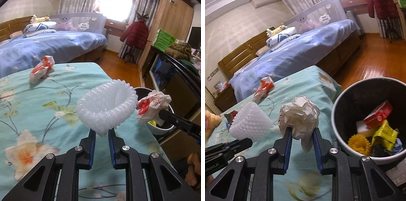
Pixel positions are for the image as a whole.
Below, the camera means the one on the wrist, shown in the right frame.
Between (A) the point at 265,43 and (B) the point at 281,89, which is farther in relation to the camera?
(A) the point at 265,43

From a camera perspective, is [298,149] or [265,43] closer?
[298,149]

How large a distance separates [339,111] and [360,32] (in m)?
2.26

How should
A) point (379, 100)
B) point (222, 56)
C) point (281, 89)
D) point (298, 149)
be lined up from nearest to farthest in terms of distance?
point (298, 149) → point (379, 100) → point (281, 89) → point (222, 56)

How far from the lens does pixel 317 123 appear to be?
4.52 inches

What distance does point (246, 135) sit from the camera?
0.516ft

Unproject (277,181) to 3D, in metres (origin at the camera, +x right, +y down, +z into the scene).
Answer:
(-0.044, 0.132, 0.136)

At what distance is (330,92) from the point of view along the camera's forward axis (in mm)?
312

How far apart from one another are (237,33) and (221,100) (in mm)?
1612

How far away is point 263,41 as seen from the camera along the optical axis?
89.73 inches

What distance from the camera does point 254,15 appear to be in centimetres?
194.5

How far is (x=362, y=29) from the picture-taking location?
70.21 inches

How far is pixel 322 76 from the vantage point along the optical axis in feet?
1.17

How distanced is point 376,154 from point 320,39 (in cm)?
94.3

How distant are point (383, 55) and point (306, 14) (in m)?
1.59

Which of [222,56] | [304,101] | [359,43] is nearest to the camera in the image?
[304,101]

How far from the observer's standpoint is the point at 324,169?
2.57 inches

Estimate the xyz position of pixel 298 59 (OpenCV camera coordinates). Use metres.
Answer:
(-0.049, -0.293, 0.729)

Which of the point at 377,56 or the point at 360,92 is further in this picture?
the point at 377,56

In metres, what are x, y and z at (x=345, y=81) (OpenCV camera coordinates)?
(0.407, -0.195, 1.040)

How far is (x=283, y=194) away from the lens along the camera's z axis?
0.374ft

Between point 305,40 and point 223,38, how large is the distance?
225.4 cm

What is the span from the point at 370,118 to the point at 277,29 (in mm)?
1994
